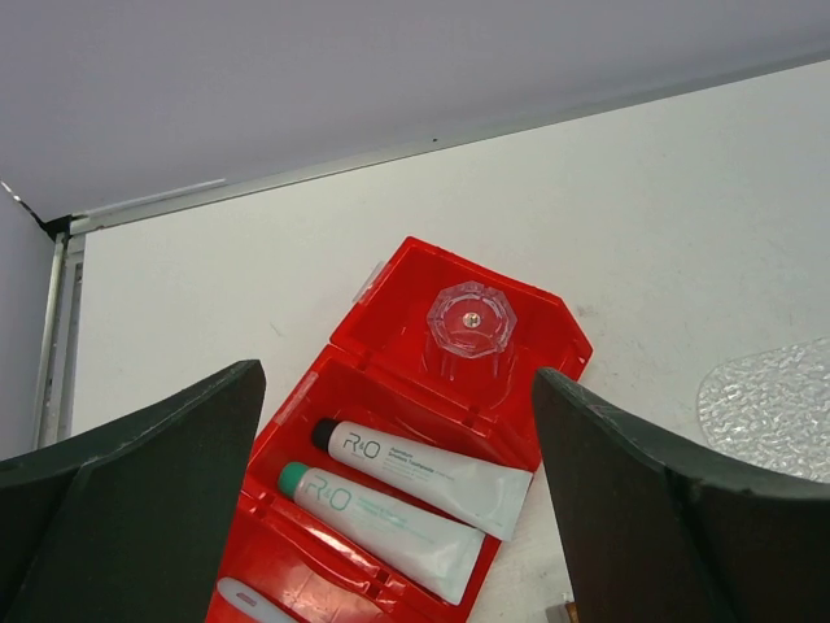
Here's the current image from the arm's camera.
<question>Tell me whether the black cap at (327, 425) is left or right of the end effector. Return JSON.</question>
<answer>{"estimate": "left"}</answer>
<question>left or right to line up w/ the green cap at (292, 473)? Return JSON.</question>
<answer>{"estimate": "left"}</answer>
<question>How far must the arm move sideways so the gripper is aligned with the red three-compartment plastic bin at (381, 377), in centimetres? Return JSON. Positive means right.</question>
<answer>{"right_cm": -1.9}</answer>
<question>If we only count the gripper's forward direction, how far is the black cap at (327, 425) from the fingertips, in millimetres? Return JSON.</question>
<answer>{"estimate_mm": 105}</answer>
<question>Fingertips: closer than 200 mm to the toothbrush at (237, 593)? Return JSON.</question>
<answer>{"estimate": false}</answer>
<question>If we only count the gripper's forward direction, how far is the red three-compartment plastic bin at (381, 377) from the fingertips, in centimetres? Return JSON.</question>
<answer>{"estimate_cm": 12.0}</answer>
